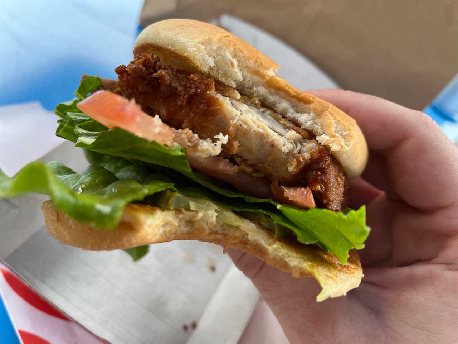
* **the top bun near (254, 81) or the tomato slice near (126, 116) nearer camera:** The tomato slice
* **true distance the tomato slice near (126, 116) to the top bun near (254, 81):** 2.0in
